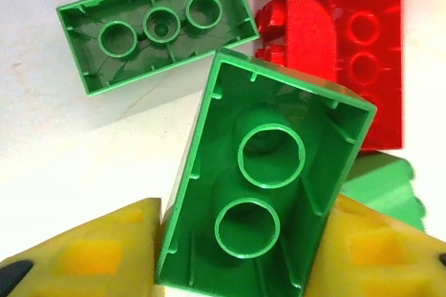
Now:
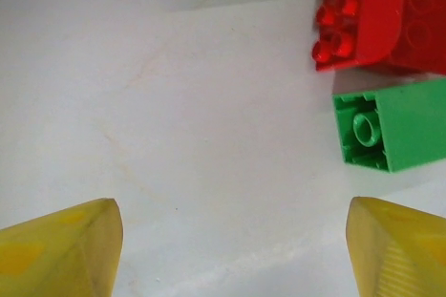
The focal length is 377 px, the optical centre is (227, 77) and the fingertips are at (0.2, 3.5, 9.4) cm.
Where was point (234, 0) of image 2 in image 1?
[162, 99]
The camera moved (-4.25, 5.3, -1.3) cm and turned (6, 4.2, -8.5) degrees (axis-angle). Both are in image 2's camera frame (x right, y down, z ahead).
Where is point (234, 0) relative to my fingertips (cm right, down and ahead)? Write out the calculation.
Same point in image 1: (162, 99)
Lens distortion: small
Without the rotation = (162, 99) rotated by (-6, -4.2, 8.5) degrees = (127, 127)
Disparity in y = 127 − 0 = 127 px
Pixels from centre = 127 − 77 = 50 px
Depth = (focal length × move down − pixels from centre × move ahead) ÷ disparity = (377 × 5.3 − 50 × (-1.3)) ÷ 127 = (1998.1 − (-65)) ÷ 127 = 2063.1 ÷ 127 = 16.2 cm
Right of the camera = (x − centre x) × depth ÷ focal length = (234 − 227) × 16.2 ÷ 377 = 0.3 cm
Down from the camera = (y − centre y) × depth ÷ focal length = (0 − 77) × 16.2 ÷ 377 = -3.3 cm
From the fingertips = (right, down, depth) − fingertips = (0.3, -3.3, 16.2) − (0.2, 3.5, 9.4) = (0.1, -6.8, 6.8) cm
Between the fingers? no
